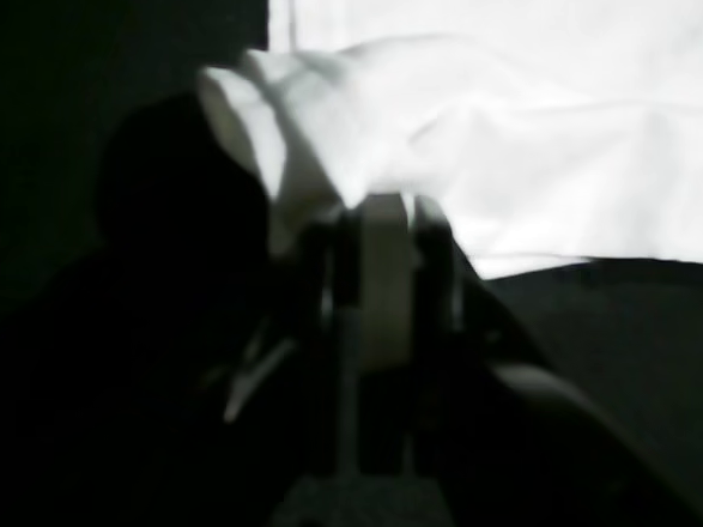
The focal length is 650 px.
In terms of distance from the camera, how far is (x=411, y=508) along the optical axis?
0.17 meters

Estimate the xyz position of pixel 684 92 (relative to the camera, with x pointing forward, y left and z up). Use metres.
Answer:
(0.307, -0.159, 0.081)

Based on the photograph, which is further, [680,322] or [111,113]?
[680,322]

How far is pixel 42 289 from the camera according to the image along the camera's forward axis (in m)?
0.15

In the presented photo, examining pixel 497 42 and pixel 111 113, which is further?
pixel 497 42

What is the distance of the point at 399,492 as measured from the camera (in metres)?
0.17

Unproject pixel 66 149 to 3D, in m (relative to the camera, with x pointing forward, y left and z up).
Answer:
(0.165, 0.071, 0.028)

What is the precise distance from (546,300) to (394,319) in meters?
0.13

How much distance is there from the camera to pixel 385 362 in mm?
94

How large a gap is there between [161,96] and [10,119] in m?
0.04

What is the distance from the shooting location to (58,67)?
17.3 cm

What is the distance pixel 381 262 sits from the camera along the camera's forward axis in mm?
97

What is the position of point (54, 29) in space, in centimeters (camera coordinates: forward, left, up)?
(17.7, 7.8, 6.2)

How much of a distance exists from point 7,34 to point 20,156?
0.118 feet

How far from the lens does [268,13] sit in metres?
0.21

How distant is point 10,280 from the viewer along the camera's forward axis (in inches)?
5.81

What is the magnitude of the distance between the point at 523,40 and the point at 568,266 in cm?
10.2

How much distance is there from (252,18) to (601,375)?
0.534ft

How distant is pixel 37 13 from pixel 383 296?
140 mm

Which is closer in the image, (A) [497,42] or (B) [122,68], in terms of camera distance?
(B) [122,68]

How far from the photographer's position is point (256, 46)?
206 millimetres
